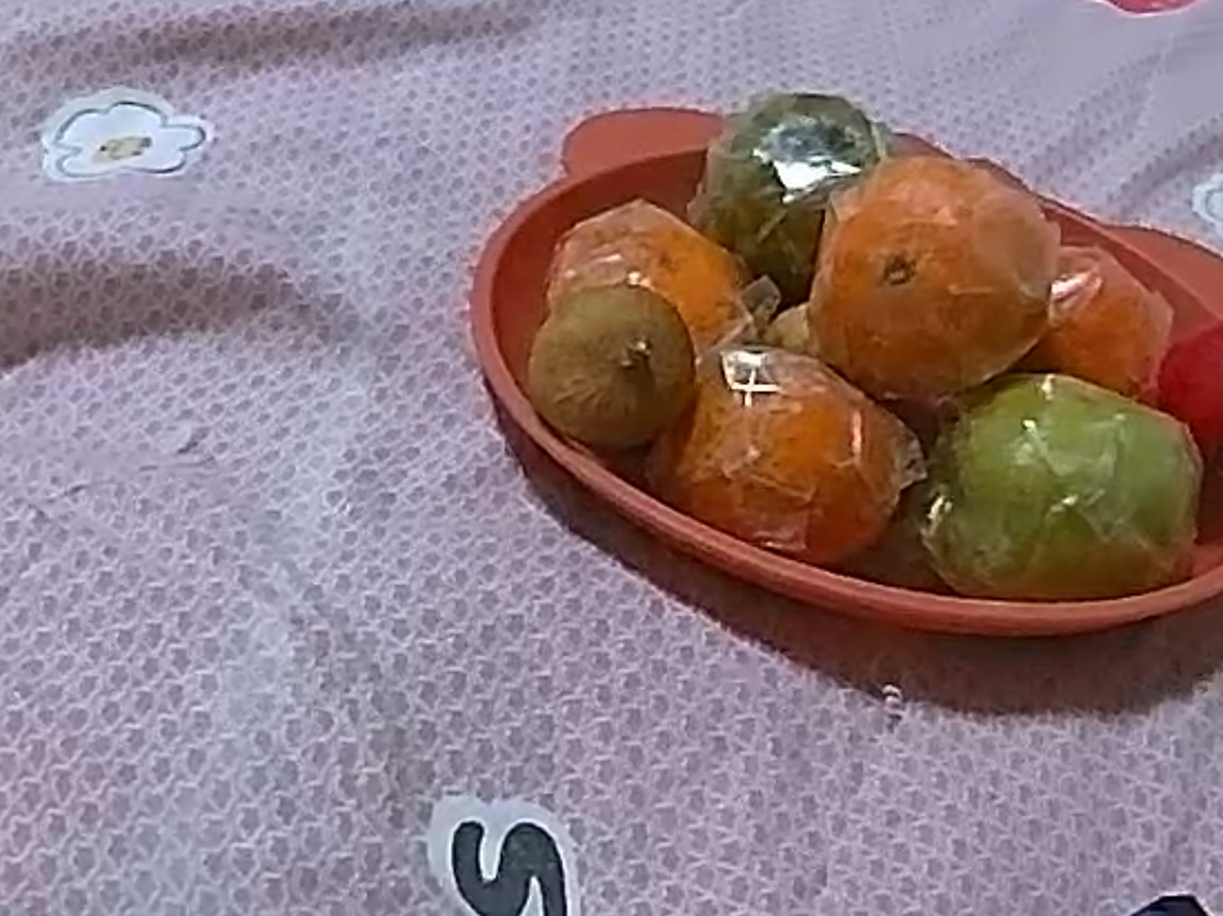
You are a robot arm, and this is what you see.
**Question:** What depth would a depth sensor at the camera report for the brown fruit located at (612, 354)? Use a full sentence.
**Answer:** Measured from the camera, the brown fruit located at (612, 354) is 20.7 cm away.

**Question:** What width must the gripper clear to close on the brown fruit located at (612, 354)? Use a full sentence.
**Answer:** A gripper closing on the brown fruit located at (612, 354) needs an opening of about 2.5 cm.

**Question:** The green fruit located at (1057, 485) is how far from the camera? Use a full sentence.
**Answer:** Along the camera's viewing axis, the green fruit located at (1057, 485) is 19.8 cm out.

